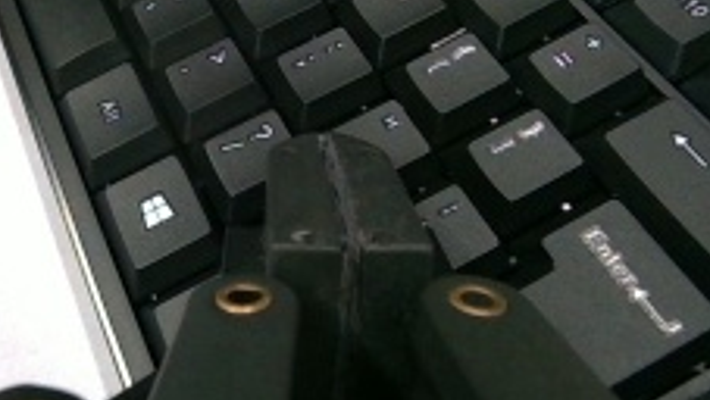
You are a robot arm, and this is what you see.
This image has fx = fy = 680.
[request] Is the camera more than 220 millimeters away from the surface at (627, 214)? (yes/no)
[reply] no
[request] Is the camera more than 200 millimeters away from the surface at (264, 154)? (yes/no)
[reply] no
[request] Is the camera more than 70 millimeters away from the surface at (251, 126)? (yes/no)
[reply] yes
[request] Is the camera more than 310 millimeters away from the surface at (627, 39)? (yes/no)
[reply] no
[request] Is the camera more than 30 millimeters away from the surface at (198, 392)? (yes/no)
[reply] yes
[request] Is the camera more than 200 millimeters away from the surface at (539, 26)? (yes/no)
[reply] no
[request] How far away does the surface at (583, 85) sit from the point where this was shot?
[reply] about 119 millimeters
[request] How far do you reckon the surface at (627, 214) is from the surface at (583, 85)?
[reply] about 23 millimeters
